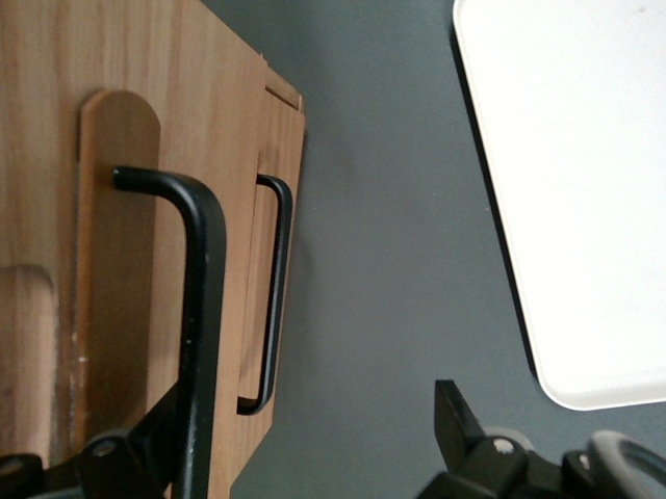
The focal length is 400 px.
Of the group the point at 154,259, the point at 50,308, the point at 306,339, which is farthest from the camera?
the point at 306,339

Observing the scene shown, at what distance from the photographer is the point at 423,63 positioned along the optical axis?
0.35 meters

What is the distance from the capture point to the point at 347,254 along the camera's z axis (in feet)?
1.29

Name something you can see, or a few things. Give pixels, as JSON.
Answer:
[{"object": "black wire handle", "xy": [199, 313]}]

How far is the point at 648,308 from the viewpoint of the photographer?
33.9 cm

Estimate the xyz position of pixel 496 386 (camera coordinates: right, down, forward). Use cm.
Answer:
(15.1, 12.9, 37.7)

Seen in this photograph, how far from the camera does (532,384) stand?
37.0cm

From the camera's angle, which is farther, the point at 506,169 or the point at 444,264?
the point at 444,264

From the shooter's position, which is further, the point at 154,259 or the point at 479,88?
the point at 479,88

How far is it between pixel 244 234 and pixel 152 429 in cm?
15.2

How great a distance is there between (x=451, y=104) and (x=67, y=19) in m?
0.30

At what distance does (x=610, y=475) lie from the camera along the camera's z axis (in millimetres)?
83

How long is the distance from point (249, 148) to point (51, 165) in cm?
13.7

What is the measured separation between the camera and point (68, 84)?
0.376ft

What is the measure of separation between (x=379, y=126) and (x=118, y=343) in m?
0.30

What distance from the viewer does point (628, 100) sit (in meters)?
0.32

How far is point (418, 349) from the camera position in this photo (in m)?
0.39

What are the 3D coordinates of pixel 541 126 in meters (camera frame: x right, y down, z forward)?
(0.173, -0.106, 0.339)
